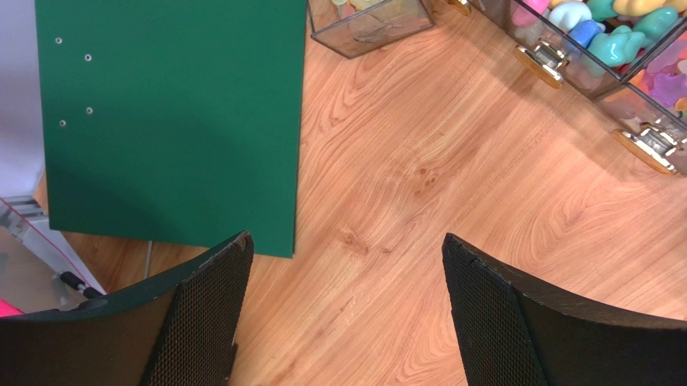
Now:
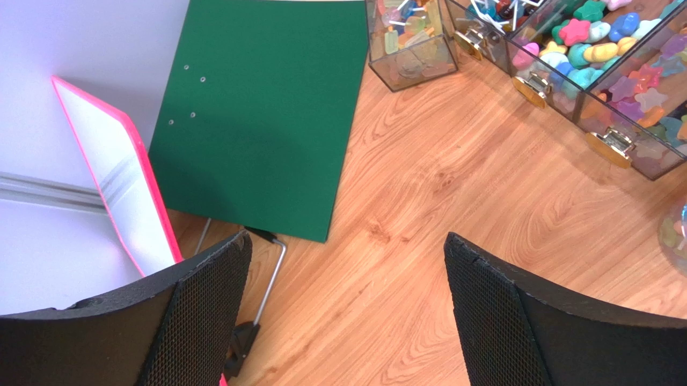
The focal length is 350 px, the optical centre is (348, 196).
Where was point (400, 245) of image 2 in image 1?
[381, 257]
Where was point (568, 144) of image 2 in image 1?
[583, 128]
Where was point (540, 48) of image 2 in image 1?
out of view
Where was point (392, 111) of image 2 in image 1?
[351, 85]
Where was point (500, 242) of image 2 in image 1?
[498, 253]
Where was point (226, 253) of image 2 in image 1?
on the gripper
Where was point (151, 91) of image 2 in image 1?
[26, 69]
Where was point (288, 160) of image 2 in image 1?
[229, 160]
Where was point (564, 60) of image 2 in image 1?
[586, 15]
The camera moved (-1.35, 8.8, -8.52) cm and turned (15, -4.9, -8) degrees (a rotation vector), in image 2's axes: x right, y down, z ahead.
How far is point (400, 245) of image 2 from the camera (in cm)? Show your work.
In image 1: (381, 257)
Lens distortion: small
Corrected for the turn = (381, 257) rotated by (-15, 4.9, 8) degrees = (399, 366)
Shift in y = 366 − 245 = 121 px
Pixels from centre = 366 − 196 = 170 px
Depth = (focal length × move down − pixels from centre × move ahead) / shift = (350 × 8.8 − 170 × (-8.52)) / 121 = (3080 − (-1448.4)) / 121 = 4528.4 / 121 = 37.4 cm
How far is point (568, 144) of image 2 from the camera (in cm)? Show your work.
In image 1: (583, 128)
Lens distortion: small
Corrected for the turn = (583, 128) rotated by (-15, 4.9, 8) degrees = (629, 256)
Shift in y = 256 − 144 = 112 px
Pixels from centre = 256 − 196 = 60 px
Depth = (focal length × move down − pixels from centre × move ahead) / shift = (350 × 8.8 − 60 × (-8.52)) / 112 = (3080 − (-511.2)) / 112 = 3591.2 / 112 = 32.1 cm
